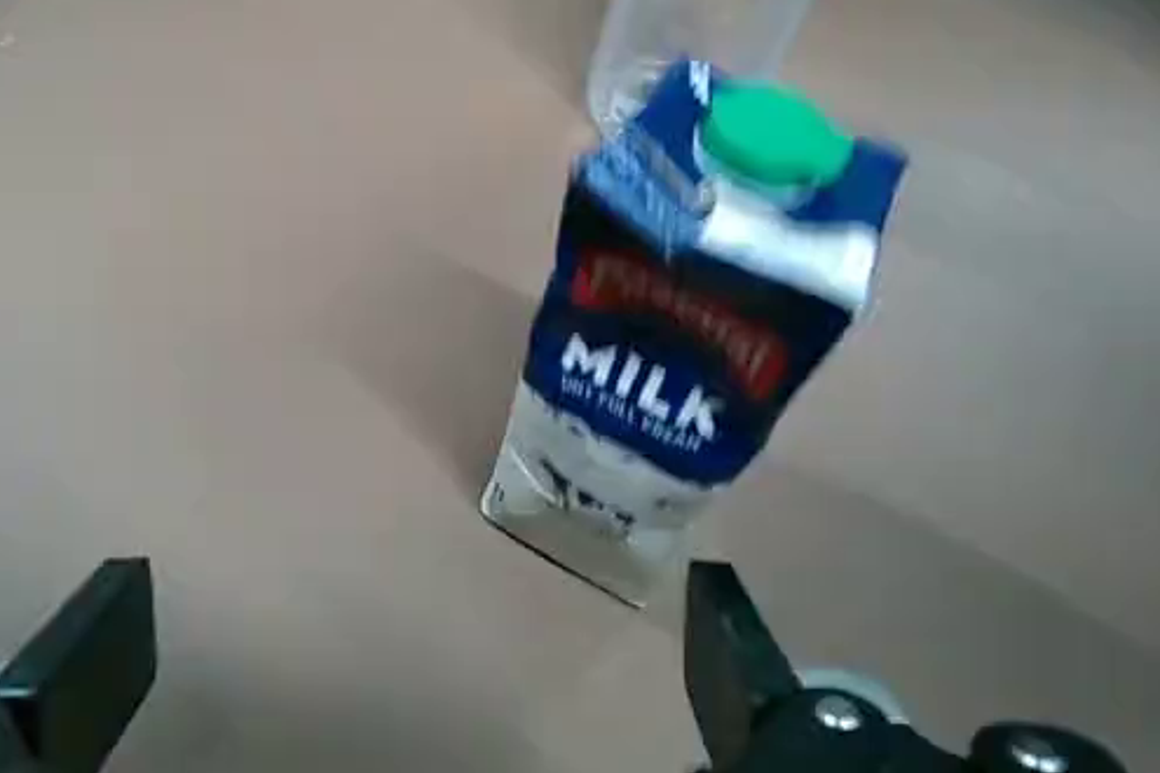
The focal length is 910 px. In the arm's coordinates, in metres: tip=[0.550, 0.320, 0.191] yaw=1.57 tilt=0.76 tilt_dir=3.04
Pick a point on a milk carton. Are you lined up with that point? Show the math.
Milk carton: at (657, 350)
Spot straight below the gripper: (402, 751)
Offset right in the image ≈ 0.057 m
Offset up in the image ≈ 0.071 m
Image right, in the arm's axes = (cos(yaw), sin(yaw)) = (cos(1.57), sin(1.57)) = (0.001, 1.000)
Image up, in the arm's axes = (-sin(yaw), cos(yaw)) = (-1.000, 0.001)
Move = offset right × image right + offset up × image up = 0.057 × (0.001, 1.000) + 0.071 × (-1.000, 0.001) = (-0.071, 0.057) m
New position = tip + move = (0.550, 0.320) + (-0.071, 0.057) = (0.479, 0.377) m
Distance to move = √((-0.071)² + 0.057²) = 0.091 m
Lined up (within 0.02 m)? 0.091 ≥ 0.02, so no
